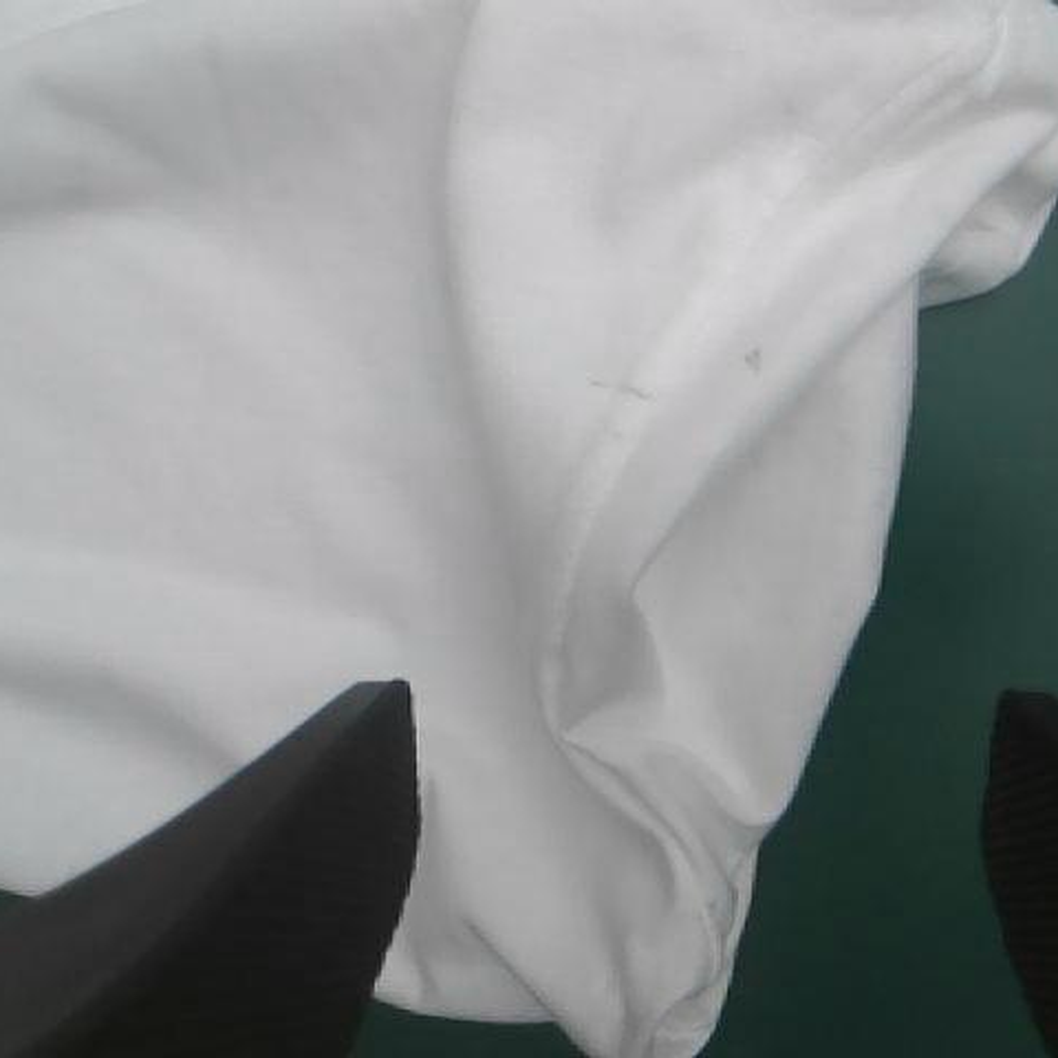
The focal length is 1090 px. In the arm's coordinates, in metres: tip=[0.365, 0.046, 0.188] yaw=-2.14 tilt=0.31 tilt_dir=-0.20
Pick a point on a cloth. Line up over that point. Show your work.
Cloth: pixel (508, 214)
Going straight down, the gripper lands at: (749, 606)
Gap right in the picture ≈ -0.045 m
Gap up in the picture ≈ 0.074 m
Picture right, in the arm's axes = (cos(yaw), sin(yaw)) = (cos(-2.14), sin(-2.14)) = (-0.539, -0.842)
Picture up, in the arm's axes = (-sin(yaw), cos(yaw)) = (0.842, -0.539)
Move = gap right * picture right + gap up * picture up = -0.045 * (-0.539, -0.842) + 0.074 * (0.842, -0.539) = (0.087, -0.002) m
Goal = tip + move = (0.365, 0.046) + (0.087, -0.002) = (0.452, 0.044) m
Distance to move = sqrt(0.087^2 + (-0.002)^2) = 0.087 m
Lined up before the move (within 0.02 m)? 0.087 >= 0.02, so no
